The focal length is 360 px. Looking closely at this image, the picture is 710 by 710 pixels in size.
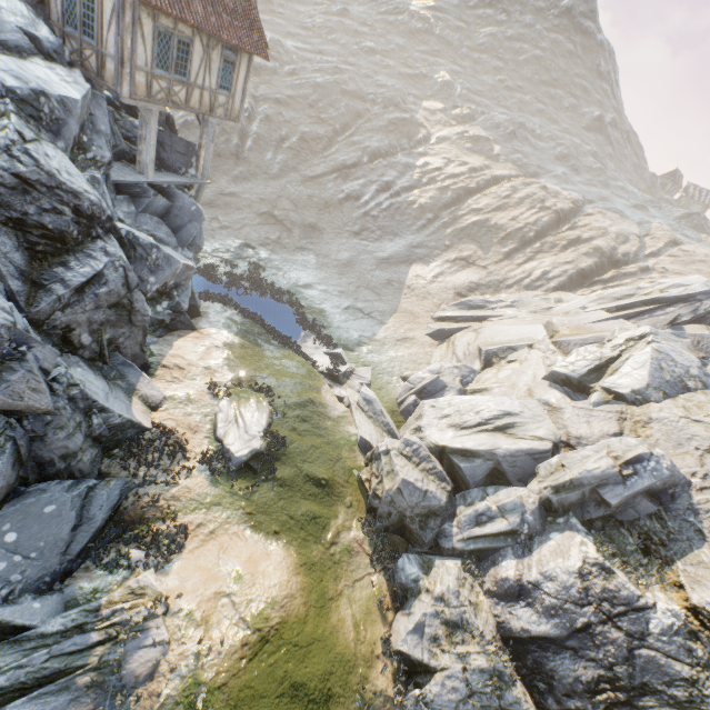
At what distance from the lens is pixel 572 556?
1093 cm

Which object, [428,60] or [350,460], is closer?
[350,460]

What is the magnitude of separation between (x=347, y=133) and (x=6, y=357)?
4553 centimetres

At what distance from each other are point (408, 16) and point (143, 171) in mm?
82259

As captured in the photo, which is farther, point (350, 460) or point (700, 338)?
point (700, 338)

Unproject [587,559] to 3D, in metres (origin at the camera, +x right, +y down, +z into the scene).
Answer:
(6.97, 6.15, 10.67)

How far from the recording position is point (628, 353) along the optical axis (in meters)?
16.7

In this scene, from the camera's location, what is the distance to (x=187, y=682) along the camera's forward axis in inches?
284

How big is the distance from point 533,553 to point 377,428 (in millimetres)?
8454

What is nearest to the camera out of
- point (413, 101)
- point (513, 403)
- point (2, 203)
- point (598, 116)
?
point (2, 203)

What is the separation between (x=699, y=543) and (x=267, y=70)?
57.5 meters

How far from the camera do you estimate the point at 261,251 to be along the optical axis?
2895cm

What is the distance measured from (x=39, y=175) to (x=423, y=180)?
38984 millimetres

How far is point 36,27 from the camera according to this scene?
39.4 ft

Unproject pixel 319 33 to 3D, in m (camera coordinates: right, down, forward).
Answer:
(-5.81, -52.20, 57.92)

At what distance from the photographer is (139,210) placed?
1618 cm

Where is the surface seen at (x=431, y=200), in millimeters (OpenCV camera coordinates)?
(8281, -16712, 38522)

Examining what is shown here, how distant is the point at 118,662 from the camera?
7.06 m

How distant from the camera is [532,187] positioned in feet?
140

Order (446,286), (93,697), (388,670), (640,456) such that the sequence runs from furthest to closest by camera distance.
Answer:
(446,286), (640,456), (388,670), (93,697)

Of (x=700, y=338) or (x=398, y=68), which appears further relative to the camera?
(x=398, y=68)

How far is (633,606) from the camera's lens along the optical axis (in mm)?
9566

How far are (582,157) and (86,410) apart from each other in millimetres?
78107
